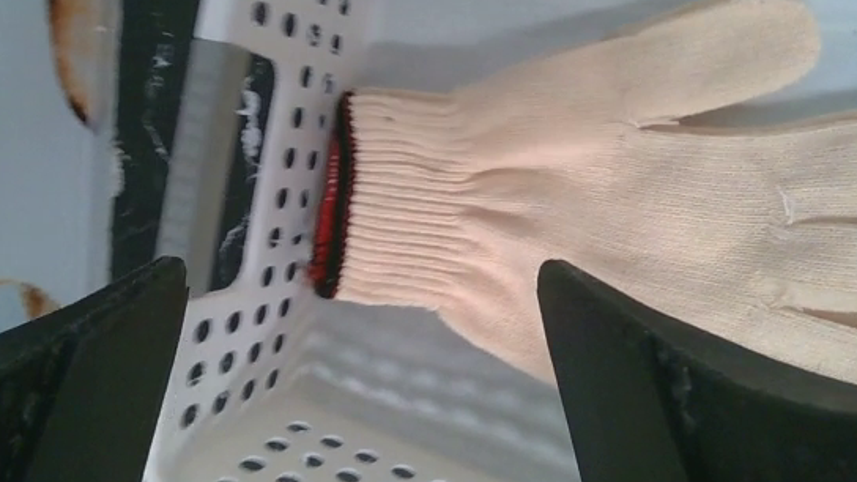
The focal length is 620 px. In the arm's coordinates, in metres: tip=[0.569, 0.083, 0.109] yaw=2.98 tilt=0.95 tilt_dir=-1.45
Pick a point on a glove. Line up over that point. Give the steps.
Glove: at (742, 233)
Going straight down, the gripper lands at: (442, 255)
Error right in the picture ≈ 0.094 m
Error up in the picture ≈ 0.008 m
Picture right, in the arm's axes = (cos(yaw), sin(yaw)) = (cos(2.98), sin(2.98)) = (-0.987, 0.161)
Picture up, in the arm's axes = (-sin(yaw), cos(yaw)) = (-0.161, -0.987)
Move = error right × picture right + error up × picture up = 0.094 × (-0.987, 0.161) + 0.008 × (-0.161, -0.987) = (-0.094, 0.007) m
New position = tip + move = (0.569, 0.083) + (-0.094, 0.007) = (0.475, 0.090) m
Length of the move = √((-0.094)² + 0.007²) = 0.094 m
Already lined up (within 0.02 m)? 0.094 ≥ 0.02, so no
